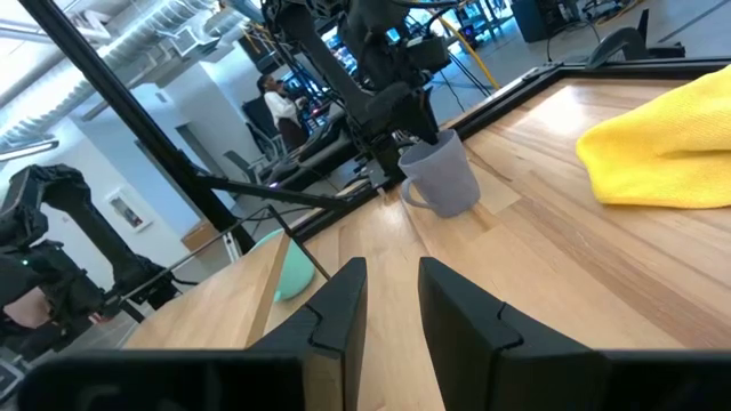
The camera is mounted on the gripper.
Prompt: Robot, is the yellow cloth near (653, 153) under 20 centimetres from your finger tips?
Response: no

